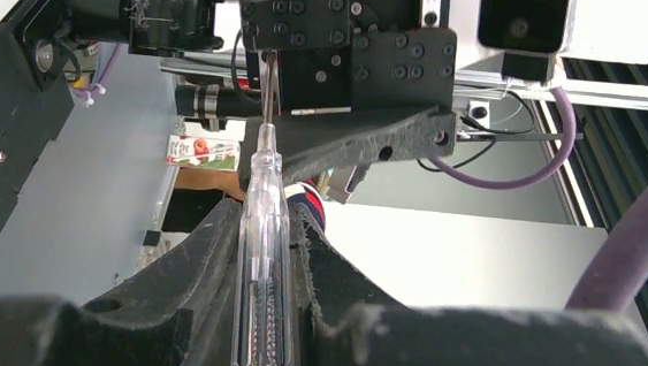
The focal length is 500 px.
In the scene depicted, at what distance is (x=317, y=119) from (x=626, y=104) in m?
0.890

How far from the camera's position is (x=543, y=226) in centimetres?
295.3

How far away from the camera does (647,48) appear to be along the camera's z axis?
2.944 ft

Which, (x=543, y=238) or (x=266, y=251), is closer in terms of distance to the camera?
(x=266, y=251)

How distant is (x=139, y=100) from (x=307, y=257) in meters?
0.725

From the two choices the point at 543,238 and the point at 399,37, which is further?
the point at 543,238

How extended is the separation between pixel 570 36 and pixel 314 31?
11.8cm

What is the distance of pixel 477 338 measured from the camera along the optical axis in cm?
3.4

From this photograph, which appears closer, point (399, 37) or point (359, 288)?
point (359, 288)

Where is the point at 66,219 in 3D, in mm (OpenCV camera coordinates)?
(-290, 41, 540)

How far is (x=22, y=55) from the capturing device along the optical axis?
1.345ft

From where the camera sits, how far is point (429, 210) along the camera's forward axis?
9.765 feet

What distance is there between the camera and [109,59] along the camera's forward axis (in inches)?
23.81

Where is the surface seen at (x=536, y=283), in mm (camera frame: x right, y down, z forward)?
(1111, 524, 2741)

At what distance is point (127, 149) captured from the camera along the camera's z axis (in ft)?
2.353

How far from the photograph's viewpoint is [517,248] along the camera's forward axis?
9.317 feet

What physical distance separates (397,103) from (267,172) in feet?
0.408

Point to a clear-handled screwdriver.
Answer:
(264, 286)
